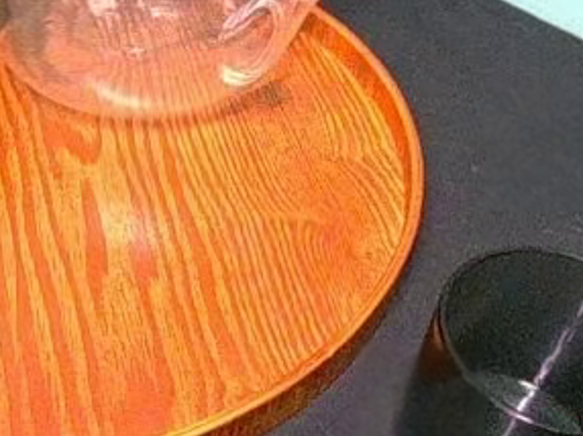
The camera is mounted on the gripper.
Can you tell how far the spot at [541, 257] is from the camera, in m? 0.241
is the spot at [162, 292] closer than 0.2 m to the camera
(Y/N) N
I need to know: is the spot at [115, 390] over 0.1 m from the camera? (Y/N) Y
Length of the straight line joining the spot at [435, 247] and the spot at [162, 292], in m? 0.108
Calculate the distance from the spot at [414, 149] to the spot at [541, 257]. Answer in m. 0.101
